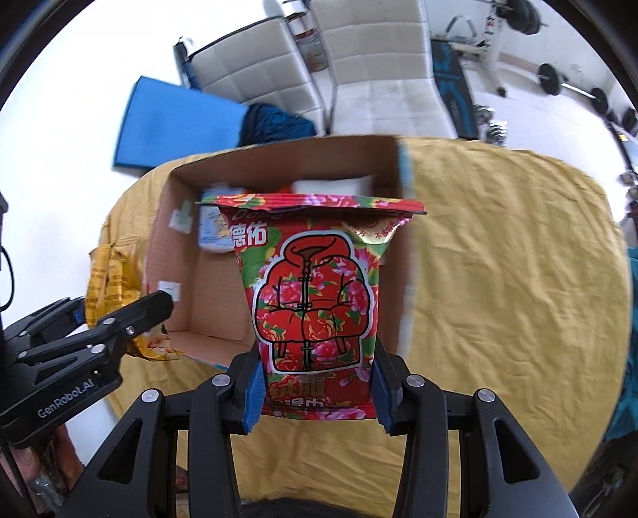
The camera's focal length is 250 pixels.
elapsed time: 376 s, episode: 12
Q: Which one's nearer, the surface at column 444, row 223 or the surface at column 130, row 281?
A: the surface at column 130, row 281
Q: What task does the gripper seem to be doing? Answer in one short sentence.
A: It seems to be moving a snack bag into or out of an open cardboard box.
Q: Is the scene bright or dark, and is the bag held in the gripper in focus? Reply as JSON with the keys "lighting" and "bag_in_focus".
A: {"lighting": "bright", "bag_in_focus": true}
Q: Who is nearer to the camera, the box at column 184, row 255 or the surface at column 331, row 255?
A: the surface at column 331, row 255
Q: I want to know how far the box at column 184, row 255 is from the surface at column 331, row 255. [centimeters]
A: 35.2 cm
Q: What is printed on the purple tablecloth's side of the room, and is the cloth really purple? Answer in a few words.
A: The cloth is yellowish gold, not purple.
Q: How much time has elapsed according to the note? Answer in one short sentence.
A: The elapsed time is 376 s.
